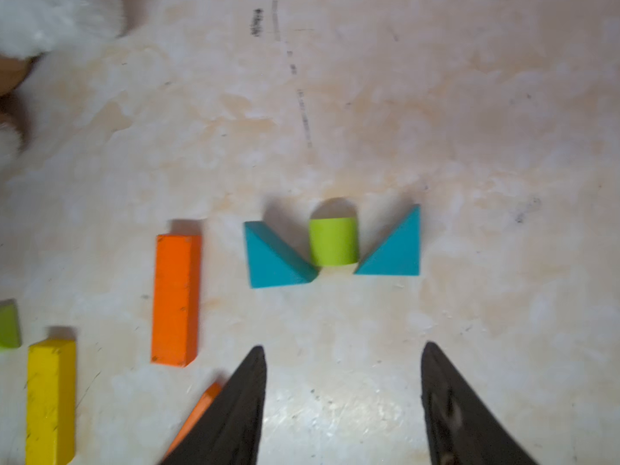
(1) Robot, is the yellow bar @ x=51, y=359 under 54 centimetres from your finger tips?
Solution: yes
(2) Would the gripper have to move left or right to meet the orange block @ x=178, y=250?
Solution: left
(3) Must the jaws be moved left so they line up with the teal triangle @ x=394, y=260?
Solution: no
(4) Euclidean distance, fingertips → the lime cylinder @ x=333, y=233? Round it. Say it as you would aloud.
Solution: ten centimetres
(5) By how much should the gripper move forward to bring its tips level with the orange block @ x=178, y=250? Round it. Say it as you would aloud.
Solution: twelve centimetres
